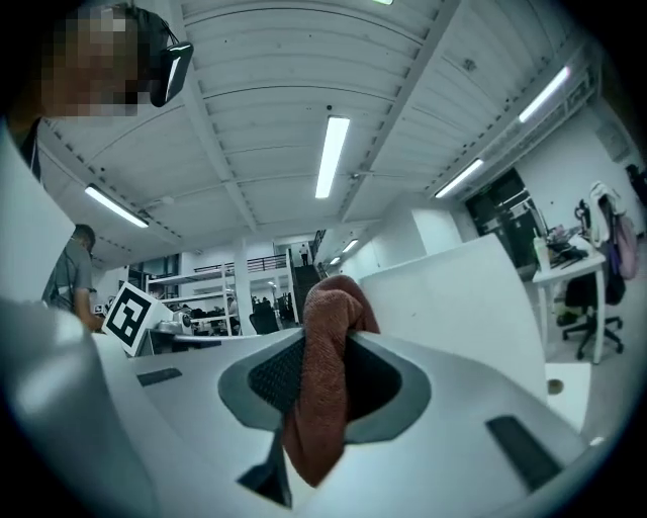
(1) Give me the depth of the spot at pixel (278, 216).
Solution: 3.06m.
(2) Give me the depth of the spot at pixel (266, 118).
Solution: 1.21m.
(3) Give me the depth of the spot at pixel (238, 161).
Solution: 1.61m.
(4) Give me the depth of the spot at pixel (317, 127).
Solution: 1.45m.
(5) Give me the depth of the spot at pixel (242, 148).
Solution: 1.46m.
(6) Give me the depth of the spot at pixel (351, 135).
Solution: 1.60m.
